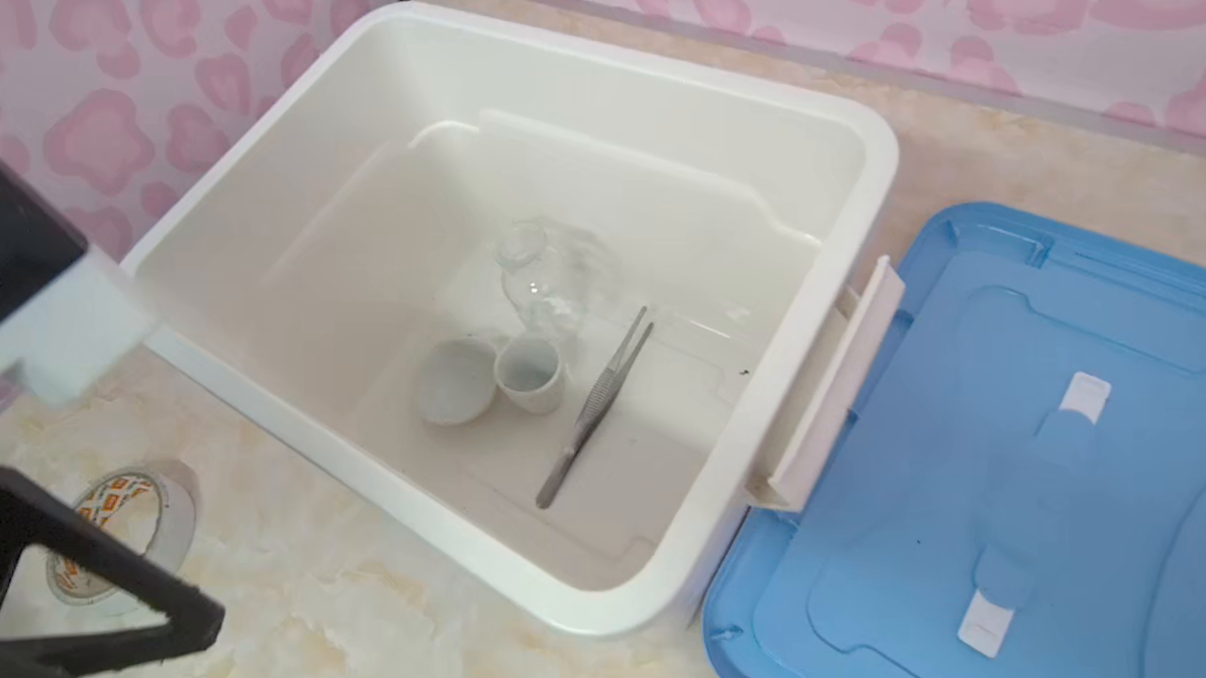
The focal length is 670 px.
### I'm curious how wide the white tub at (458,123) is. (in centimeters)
Approx. 23.1 cm

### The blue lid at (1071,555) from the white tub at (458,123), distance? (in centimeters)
Approx. 42.6 cm

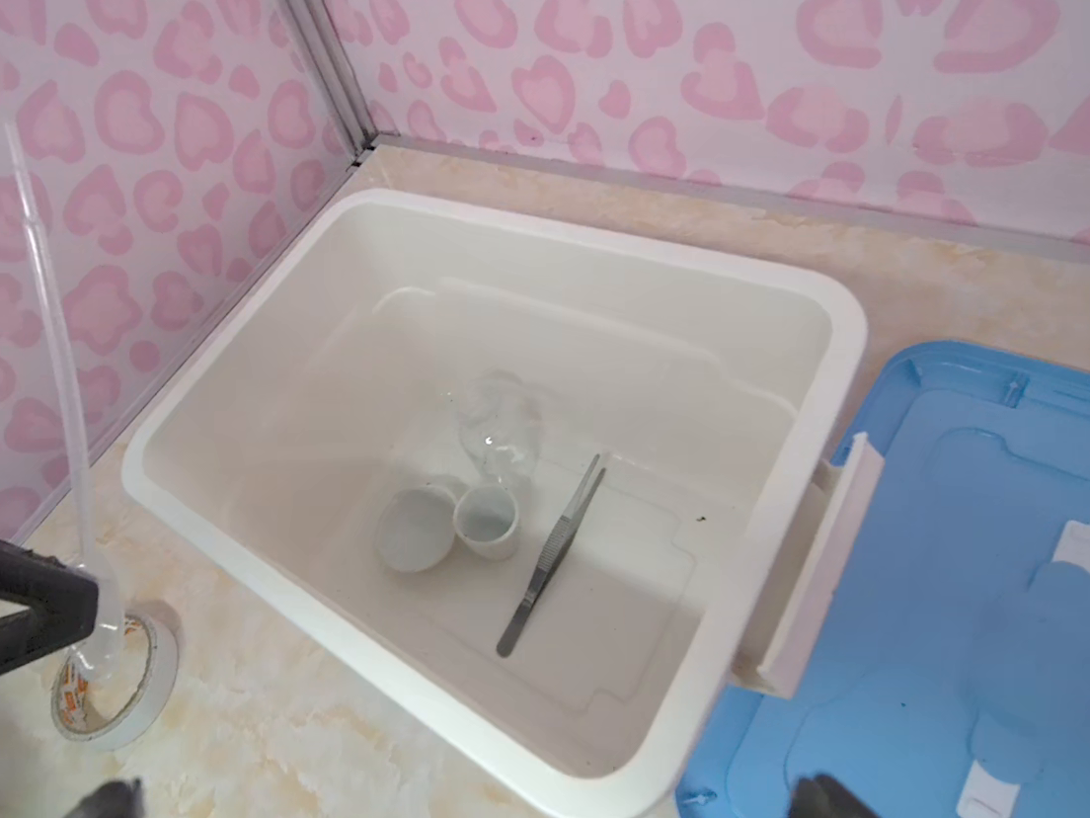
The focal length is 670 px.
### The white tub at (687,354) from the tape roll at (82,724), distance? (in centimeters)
Approx. 48.7 cm

